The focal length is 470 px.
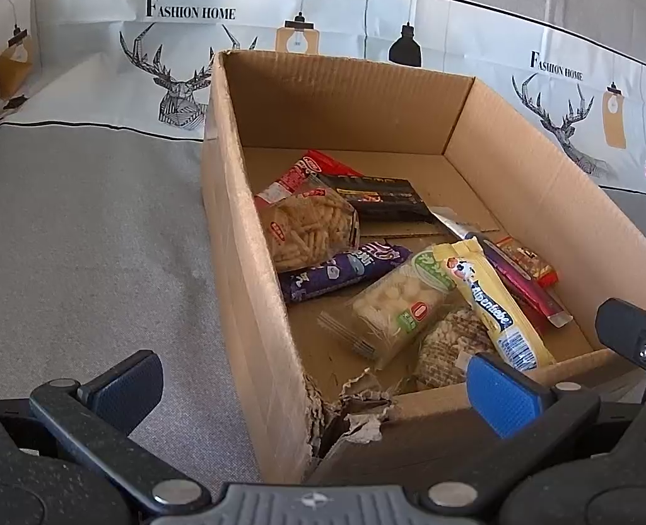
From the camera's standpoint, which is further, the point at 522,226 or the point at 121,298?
the point at 522,226

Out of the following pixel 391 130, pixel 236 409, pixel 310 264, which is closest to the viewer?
pixel 236 409

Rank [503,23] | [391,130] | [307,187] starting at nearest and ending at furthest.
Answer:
[307,187] < [391,130] < [503,23]

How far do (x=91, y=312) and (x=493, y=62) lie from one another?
69.0cm

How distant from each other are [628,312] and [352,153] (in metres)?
0.37

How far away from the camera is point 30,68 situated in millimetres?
497

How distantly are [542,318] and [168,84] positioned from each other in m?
0.52

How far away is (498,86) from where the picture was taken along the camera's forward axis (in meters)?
0.70

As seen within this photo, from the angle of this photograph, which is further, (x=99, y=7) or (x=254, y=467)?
(x=99, y=7)

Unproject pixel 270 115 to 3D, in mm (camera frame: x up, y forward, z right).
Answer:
(142, 436, -51)

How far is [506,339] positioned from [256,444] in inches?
6.25

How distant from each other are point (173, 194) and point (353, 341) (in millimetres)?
224

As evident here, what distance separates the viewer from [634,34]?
0.71 meters

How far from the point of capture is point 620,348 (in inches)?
6.01

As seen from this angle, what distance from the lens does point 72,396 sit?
8.8cm

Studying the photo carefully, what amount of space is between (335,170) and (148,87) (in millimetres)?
298

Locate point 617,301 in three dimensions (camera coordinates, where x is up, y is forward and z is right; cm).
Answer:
(-1.7, 15.8, 11.6)

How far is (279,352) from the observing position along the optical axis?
180 mm

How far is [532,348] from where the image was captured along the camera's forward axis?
0.25 metres

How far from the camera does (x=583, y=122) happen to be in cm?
73.4

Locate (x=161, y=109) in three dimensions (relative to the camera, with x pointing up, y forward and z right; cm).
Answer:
(18.4, 52.0, -19.6)

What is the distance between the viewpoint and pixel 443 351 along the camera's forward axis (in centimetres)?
28.1

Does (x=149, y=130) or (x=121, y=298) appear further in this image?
(x=149, y=130)
